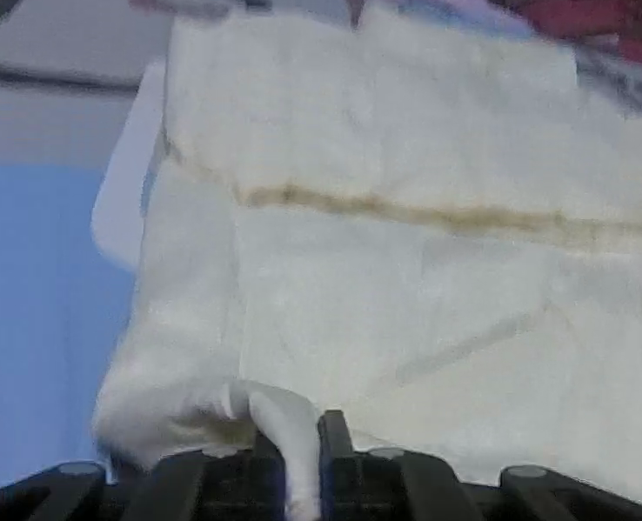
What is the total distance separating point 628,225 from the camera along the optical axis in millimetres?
413

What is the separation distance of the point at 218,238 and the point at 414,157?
148 millimetres

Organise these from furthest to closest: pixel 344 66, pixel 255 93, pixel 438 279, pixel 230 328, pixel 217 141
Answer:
pixel 344 66
pixel 255 93
pixel 217 141
pixel 438 279
pixel 230 328

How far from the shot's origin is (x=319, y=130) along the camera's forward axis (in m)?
0.401

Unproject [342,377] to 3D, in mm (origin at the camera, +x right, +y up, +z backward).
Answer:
(9, -49, -266)

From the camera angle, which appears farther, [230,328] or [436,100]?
[436,100]

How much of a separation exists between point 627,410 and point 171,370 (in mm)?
220

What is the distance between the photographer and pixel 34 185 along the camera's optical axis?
33.9 cm

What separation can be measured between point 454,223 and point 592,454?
16.1 cm

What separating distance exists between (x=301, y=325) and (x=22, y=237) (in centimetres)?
15.2

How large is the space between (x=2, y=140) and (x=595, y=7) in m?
1.528

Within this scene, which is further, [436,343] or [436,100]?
[436,100]

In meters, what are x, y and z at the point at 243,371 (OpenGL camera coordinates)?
(-0.031, -0.045, -0.257)

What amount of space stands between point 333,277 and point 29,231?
15.8 cm

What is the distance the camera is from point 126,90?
0.436m

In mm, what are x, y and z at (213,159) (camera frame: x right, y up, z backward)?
(-60, 57, -357)

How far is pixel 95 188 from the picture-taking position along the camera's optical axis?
0.350m

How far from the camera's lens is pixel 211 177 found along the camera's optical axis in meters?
0.351

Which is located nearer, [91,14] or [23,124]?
[23,124]

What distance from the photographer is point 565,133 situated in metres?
0.460

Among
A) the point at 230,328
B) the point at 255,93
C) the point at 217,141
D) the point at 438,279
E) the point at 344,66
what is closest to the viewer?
the point at 230,328

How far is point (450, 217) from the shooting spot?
1.237 ft

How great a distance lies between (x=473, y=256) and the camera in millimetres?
346
